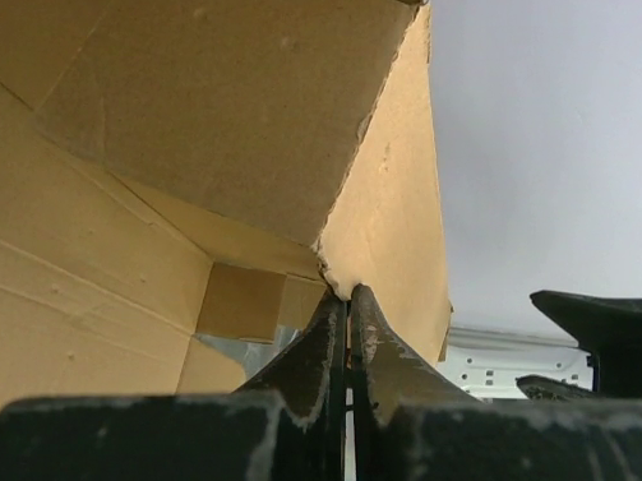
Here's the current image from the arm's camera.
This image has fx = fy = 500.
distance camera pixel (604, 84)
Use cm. about 62.0 centimetres
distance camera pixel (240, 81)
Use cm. about 11.1 centimetres
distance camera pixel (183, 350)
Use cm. about 35.8 centimetres
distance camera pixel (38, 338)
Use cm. about 23.8 centimetres
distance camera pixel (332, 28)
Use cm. about 11.3 centimetres
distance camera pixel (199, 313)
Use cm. about 37.8 centimetres
